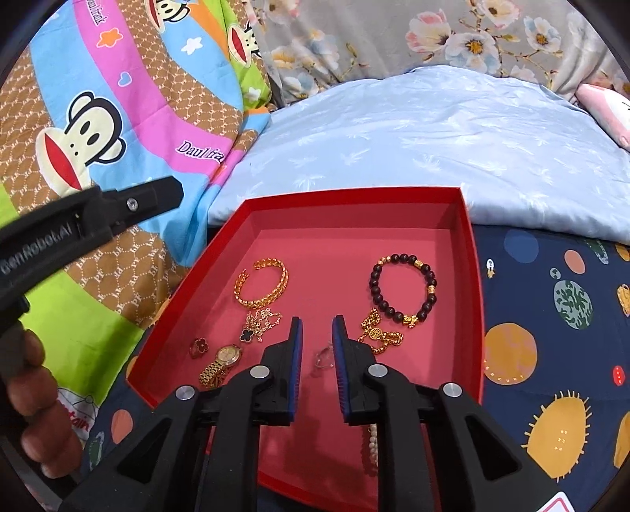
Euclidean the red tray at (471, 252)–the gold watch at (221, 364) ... 20.9 centimeters
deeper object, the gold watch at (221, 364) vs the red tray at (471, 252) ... the gold watch
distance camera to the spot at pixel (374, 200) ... 22.6 centimeters
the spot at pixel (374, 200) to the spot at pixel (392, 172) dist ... 6.6 centimeters
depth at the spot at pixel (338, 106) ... 58.0 centimeters
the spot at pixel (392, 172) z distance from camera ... 26.1 centimeters
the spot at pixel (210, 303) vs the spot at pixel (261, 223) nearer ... the spot at pixel (210, 303)
